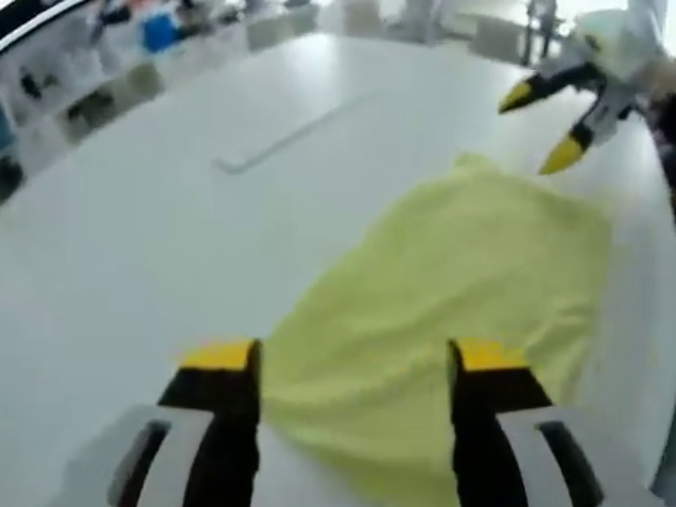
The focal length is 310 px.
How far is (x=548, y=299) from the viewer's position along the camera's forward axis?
0.222 meters

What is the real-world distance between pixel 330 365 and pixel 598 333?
226mm

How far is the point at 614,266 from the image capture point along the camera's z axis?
0.227m

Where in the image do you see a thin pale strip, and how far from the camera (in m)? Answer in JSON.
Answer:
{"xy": [288, 134], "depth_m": 0.442}

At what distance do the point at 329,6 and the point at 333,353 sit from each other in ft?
10.617

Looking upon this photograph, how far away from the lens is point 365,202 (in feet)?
1.071

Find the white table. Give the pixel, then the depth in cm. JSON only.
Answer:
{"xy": [122, 266], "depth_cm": 29.5}

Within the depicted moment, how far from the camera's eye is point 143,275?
0.936 ft

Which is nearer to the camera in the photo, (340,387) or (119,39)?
(340,387)

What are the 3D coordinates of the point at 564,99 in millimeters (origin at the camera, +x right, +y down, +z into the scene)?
(503, -323, 483)

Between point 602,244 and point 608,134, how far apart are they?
0.389 feet

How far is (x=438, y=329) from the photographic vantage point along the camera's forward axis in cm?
22.4

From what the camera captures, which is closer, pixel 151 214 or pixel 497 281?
pixel 497 281

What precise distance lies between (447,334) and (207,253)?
0.238 metres

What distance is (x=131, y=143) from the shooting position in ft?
1.677

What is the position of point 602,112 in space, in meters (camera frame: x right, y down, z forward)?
(0.266, -0.131, 0.200)

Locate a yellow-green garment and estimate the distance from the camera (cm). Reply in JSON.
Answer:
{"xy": [455, 294], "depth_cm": 24.2}

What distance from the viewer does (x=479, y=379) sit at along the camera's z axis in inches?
3.09

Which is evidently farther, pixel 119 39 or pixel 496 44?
pixel 496 44

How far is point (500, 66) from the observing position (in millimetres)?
618
